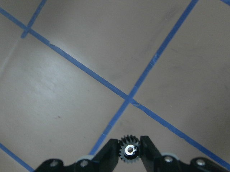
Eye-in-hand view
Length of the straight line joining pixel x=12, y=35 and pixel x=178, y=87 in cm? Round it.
35

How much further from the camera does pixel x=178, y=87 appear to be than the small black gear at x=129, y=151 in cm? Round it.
16

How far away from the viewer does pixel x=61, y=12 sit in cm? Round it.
33

